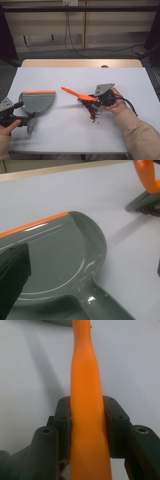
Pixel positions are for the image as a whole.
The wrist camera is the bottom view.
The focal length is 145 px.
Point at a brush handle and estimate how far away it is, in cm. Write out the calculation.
Pixel: (85, 370)
Endpoints: (70, 401), (103, 399)
Size in pixels = √((103 − 70)² + (401 − 399)²) = 33 px
Physical size ≈ 2.0 cm
Depth = focal length × physical size / size in pixels = 145 × 2.0 / 33 = 8.8 cm
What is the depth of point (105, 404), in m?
0.092
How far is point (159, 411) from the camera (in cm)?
18.5
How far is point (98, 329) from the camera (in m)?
0.258
